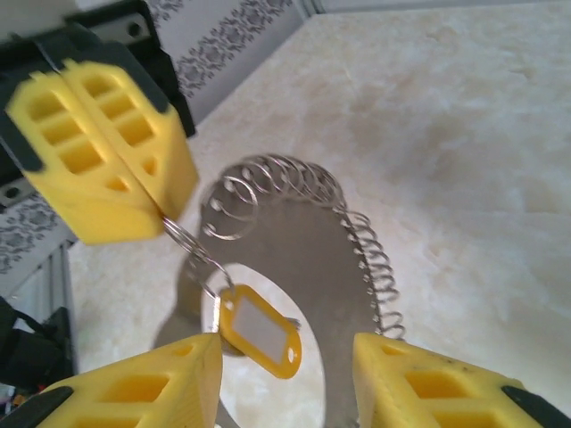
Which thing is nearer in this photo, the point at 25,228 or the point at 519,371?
the point at 519,371

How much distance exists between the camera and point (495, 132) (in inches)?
13.03

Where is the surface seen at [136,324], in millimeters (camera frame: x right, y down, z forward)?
(-187, 134, 439)

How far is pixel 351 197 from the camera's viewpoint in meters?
0.38

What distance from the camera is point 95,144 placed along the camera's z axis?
4.36 inches

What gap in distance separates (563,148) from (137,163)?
13.03 inches

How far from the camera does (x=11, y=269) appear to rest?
2.251 feet

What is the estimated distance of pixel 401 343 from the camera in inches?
3.24

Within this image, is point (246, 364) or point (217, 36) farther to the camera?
point (217, 36)

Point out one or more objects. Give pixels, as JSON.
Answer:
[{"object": "yellow key tag", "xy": [260, 333]}]

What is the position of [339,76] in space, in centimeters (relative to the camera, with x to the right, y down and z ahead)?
(8.3, -21.9, 54.2)

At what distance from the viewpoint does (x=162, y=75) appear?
0.17 meters

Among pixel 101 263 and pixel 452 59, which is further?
pixel 101 263

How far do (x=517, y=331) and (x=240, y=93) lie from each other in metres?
0.63

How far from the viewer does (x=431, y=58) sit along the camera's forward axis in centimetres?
45.1

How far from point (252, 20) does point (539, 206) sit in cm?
68.0

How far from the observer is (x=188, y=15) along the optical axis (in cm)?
67.4

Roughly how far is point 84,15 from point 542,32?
1.457 feet
